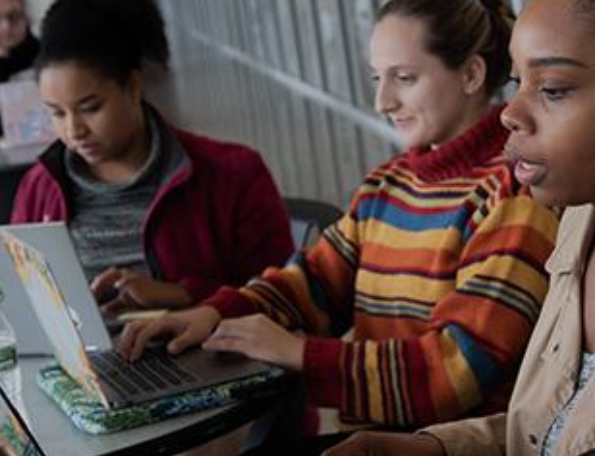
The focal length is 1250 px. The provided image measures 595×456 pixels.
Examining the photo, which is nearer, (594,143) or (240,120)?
(594,143)

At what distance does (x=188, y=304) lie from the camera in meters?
2.33

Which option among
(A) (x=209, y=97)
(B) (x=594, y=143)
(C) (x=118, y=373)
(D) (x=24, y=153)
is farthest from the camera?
(A) (x=209, y=97)

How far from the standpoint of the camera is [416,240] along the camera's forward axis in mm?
1970

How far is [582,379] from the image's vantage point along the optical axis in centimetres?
129

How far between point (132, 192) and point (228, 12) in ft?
48.3

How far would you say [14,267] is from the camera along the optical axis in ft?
6.19

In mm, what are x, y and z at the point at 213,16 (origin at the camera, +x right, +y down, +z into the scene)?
(-1305, -3296, 19742)

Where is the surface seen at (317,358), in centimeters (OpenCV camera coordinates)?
(3, 19, 181)

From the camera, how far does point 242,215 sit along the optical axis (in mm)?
2512

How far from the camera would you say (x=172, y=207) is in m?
2.49

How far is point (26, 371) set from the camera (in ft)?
6.34

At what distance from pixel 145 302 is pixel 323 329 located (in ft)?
1.09

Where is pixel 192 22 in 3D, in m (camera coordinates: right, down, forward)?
(-2.07, -4.05, 24.95)

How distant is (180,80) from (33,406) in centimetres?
1560

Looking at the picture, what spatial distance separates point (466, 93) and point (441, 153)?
11 cm

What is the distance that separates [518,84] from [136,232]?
4.44ft

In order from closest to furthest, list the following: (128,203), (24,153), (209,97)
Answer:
(128,203) → (24,153) → (209,97)

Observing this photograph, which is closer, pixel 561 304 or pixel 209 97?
pixel 561 304

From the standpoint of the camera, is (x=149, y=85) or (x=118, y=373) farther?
(x=149, y=85)

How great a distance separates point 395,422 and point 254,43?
13.2 m

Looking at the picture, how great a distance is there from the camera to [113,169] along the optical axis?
254 cm

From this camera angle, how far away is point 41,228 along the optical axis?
182 cm
